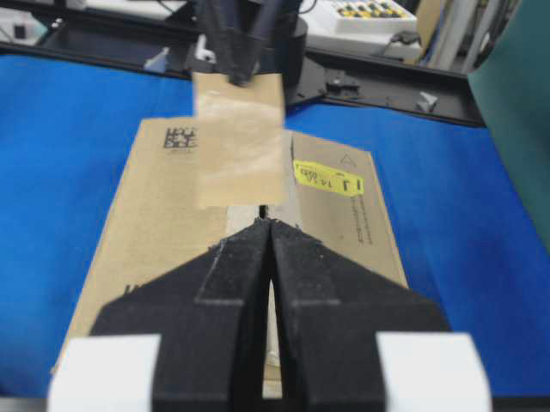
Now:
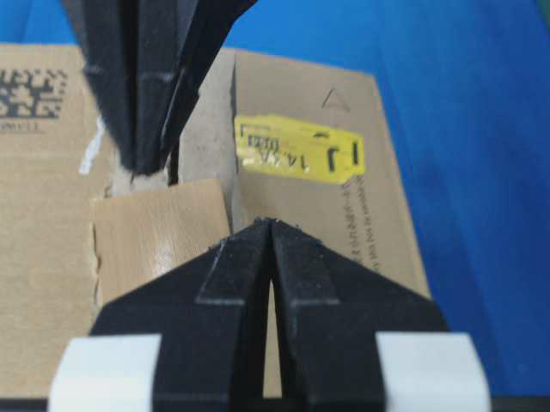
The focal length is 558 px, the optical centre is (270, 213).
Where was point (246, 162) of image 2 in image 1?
[299, 180]
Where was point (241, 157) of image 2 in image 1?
[297, 178]
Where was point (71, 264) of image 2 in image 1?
[213, 207]
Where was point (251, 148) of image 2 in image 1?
[302, 174]
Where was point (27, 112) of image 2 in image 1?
[183, 145]
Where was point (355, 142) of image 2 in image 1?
[358, 179]
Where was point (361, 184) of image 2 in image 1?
[362, 199]
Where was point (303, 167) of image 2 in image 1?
[330, 186]
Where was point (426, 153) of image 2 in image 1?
[406, 221]
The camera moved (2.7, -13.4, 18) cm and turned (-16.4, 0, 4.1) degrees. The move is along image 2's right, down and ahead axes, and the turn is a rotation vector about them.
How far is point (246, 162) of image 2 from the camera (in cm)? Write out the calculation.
In image 1: (299, 180)
Lens distortion: small
With the camera's turn undone = (299, 180) rotated by (16.4, 0, -4.1) degrees = (292, 10)
Shift in y = 10 − 162 = -152 px
Pixels from centre = 10 − 213 = -203 px
Depth = (focal length × move down − pixels from centre × move ahead) ÷ shift = (558 × (-13.4) − (-203) × 18) ÷ (-152) = (-7477.2 − (-3654)) ÷ (-152) = -3823.2 ÷ (-152) = 25.2 cm
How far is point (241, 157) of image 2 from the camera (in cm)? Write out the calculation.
In image 1: (297, 178)
Lens distortion: small
With the camera's turn undone = (297, 178) rotated by (16.4, 0, -4.1) degrees = (290, 8)
Shift in y = 8 − 157 = -149 px
Pixels from centre = 8 − 213 = -205 px
Depth = (focal length × move down − pixels from centre × move ahead) ÷ shift = (558 × (-13.4) − (-205) × 18) ÷ (-149) = (-7477.2 − (-3690)) ÷ (-149) = -3787.2 ÷ (-149) = 25.4 cm
